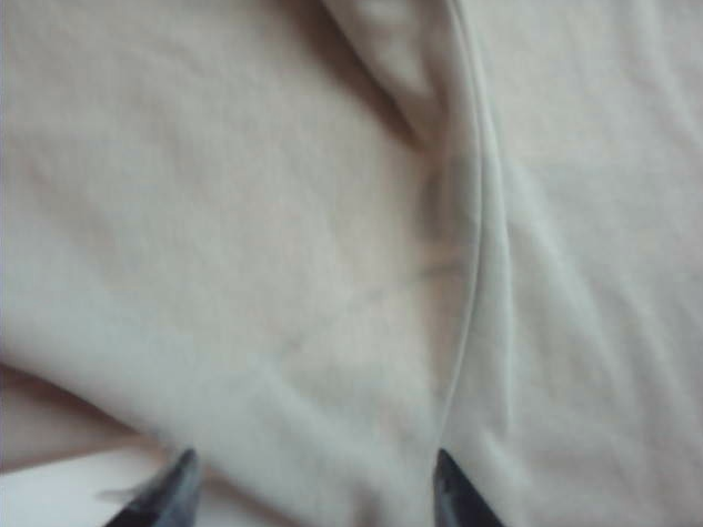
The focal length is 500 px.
Point (422,109) vs point (646,322), which is nearer the lens?
(A) point (646,322)
(B) point (422,109)
B
Give the depth of point (147,134) relative to the camera.
(A) 50.6 cm
(B) 15.4 cm
(C) 27.9 cm
B
how far away is point (9,412) from the camera in this shot
(A) 13.5 cm
(B) 8.6 cm
(C) 21.0 cm
A
Please tell me the depth of point (395,241) as seen from the camera.
(A) 17.1 cm
(B) 8.1 cm
(C) 36.2 cm
A
Point (300,22) is how far from the camera?
(A) 17.2 cm
(B) 38.1 cm
(C) 25.6 cm
A
From the viewpoint of this shot, is point (623,398) under 40 cm away?
(A) No
(B) Yes
B
